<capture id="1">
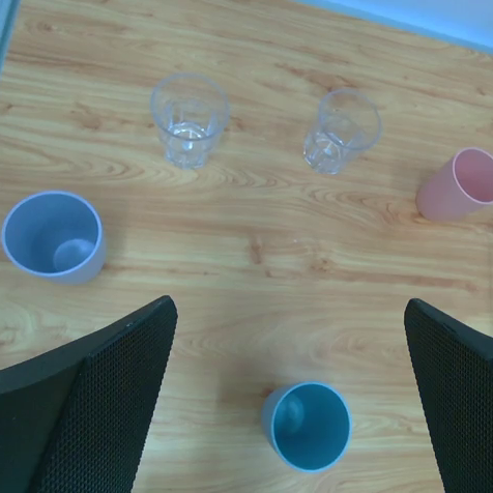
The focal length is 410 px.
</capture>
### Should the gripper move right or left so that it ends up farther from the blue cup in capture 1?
right

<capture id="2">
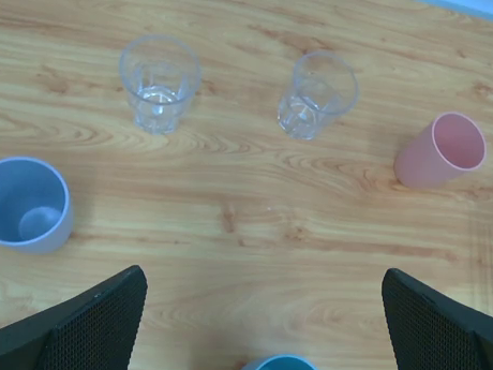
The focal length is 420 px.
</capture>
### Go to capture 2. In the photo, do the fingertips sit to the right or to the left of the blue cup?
right

